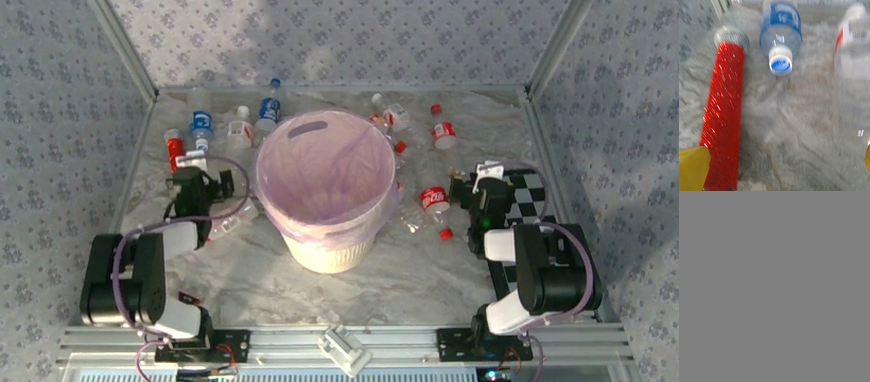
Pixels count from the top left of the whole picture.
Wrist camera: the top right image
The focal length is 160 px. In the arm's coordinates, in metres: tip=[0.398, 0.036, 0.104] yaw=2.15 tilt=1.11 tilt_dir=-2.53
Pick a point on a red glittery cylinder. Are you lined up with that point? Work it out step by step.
Red glittery cylinder: pixel (724, 119)
Spot straight below the gripper: (791, 179)
Error right in the picture: about -0.068 m
Error up in the picture: about 0.052 m
Picture right, in the arm's axes = (cos(yaw), sin(yaw)) = (cos(2.15), sin(2.15)) = (-0.547, 0.837)
Picture up, in the arm's axes = (-sin(yaw), cos(yaw)) = (-0.837, -0.547)
Move = error right * picture right + error up * picture up = -0.068 * (-0.547, 0.837) + 0.052 * (-0.837, -0.547) = (-0.006, -0.085) m
Goal = tip + move = (0.398, 0.036) + (-0.006, -0.085) = (0.392, -0.049) m
Distance to move = sqrt((-0.006)^2 + (-0.085)^2) = 0.085 m
Lined up (within 0.02 m)? 0.085 >= 0.02, so no
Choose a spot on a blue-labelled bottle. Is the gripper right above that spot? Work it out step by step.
Blue-labelled bottle: pixel (780, 36)
Spot straight below the gripper: (791, 179)
Error right in the picture: about -0.009 m
Error up in the picture: about 0.160 m
Picture right, in the arm's axes = (cos(yaw), sin(yaw)) = (cos(2.15), sin(2.15)) = (-0.547, 0.837)
Picture up, in the arm's axes = (-sin(yaw), cos(yaw)) = (-0.837, -0.547)
Move = error right * picture right + error up * picture up = -0.009 * (-0.547, 0.837) + 0.160 * (-0.837, -0.547) = (-0.129, -0.095) m
Goal = tip + move = (0.398, 0.036) + (-0.129, -0.095) = (0.269, -0.059) m
Distance to move = sqrt((-0.129)^2 + (-0.095)^2) = 0.160 m
Lined up (within 0.02 m)? 0.160 >= 0.02, so no
